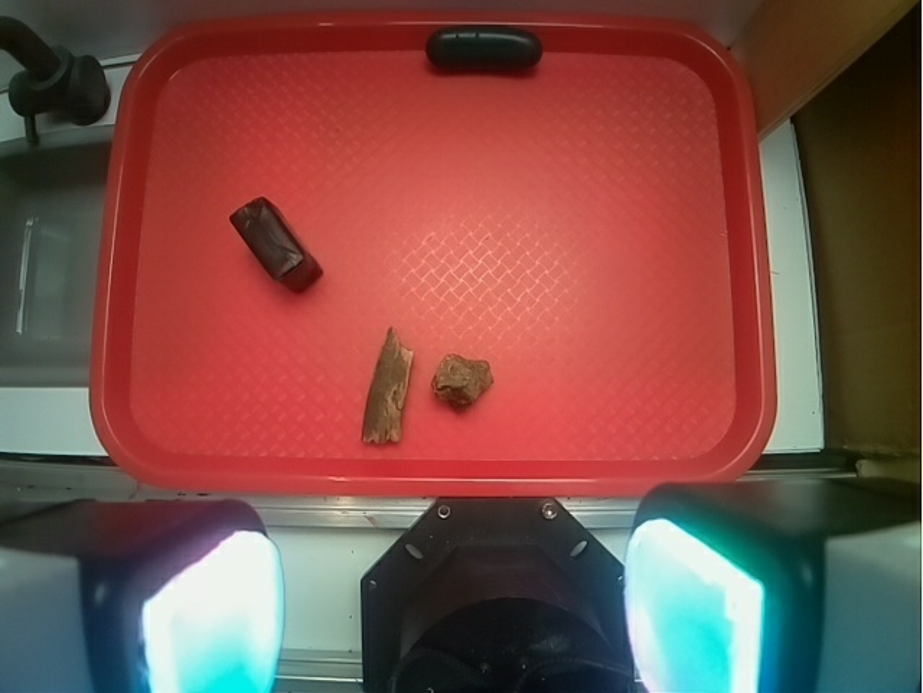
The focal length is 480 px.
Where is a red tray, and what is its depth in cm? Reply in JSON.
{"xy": [736, 289], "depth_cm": 30.3}
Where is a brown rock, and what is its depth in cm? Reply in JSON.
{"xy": [462, 378], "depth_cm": 28.8}
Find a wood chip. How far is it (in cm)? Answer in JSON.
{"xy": [387, 387], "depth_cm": 29.4}
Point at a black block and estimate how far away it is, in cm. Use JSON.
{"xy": [276, 243], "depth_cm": 27.9}
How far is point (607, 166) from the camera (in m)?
0.31
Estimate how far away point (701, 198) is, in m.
0.31
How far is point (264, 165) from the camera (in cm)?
31.0
